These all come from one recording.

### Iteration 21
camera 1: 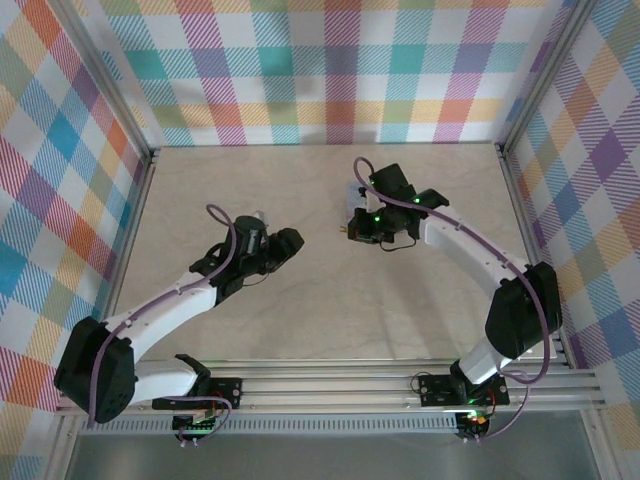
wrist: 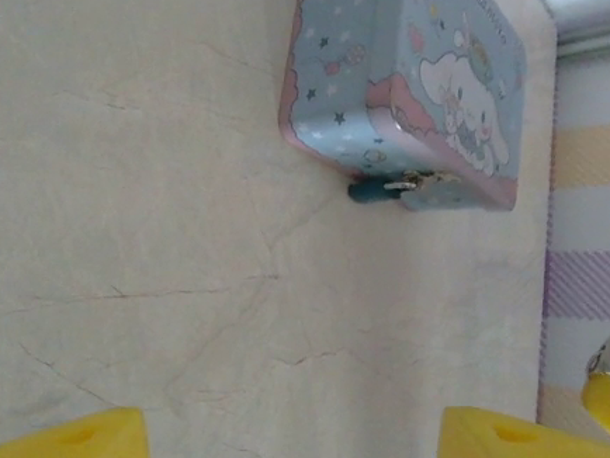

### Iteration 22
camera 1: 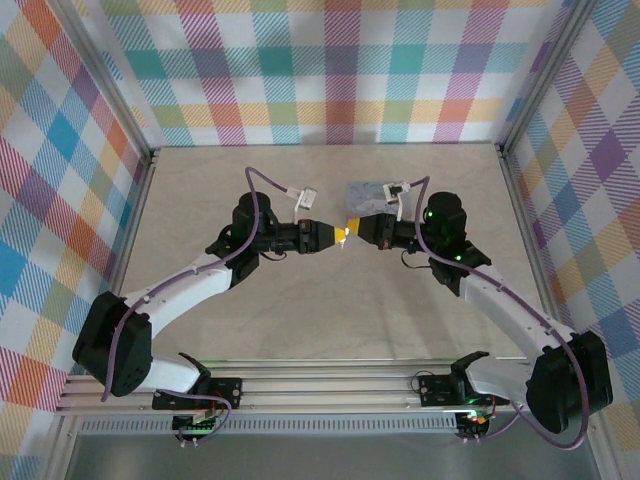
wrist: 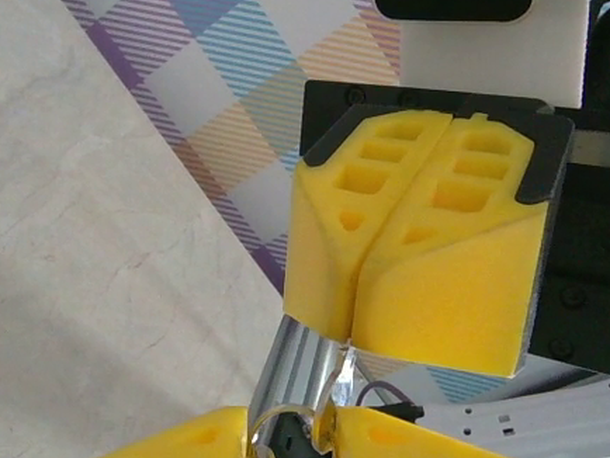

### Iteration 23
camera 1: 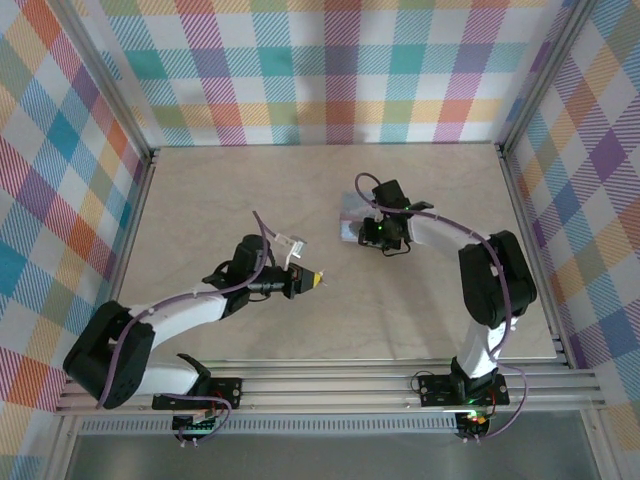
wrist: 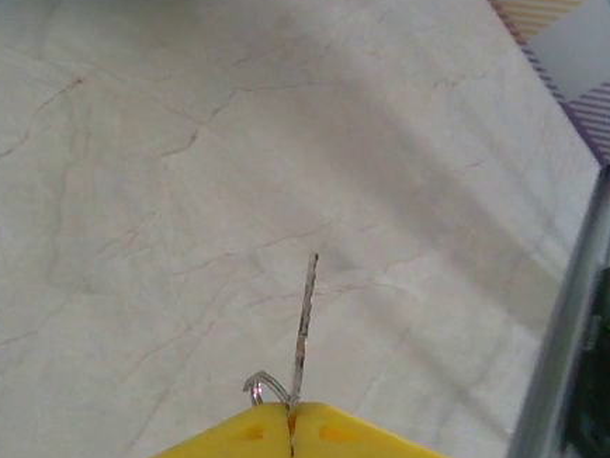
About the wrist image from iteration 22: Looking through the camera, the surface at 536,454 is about 40.3 cm away.
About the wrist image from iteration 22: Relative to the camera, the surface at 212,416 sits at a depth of 8.5 cm.
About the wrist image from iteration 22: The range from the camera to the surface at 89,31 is 67.0 cm.
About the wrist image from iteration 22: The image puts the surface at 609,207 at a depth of 14.2 cm.
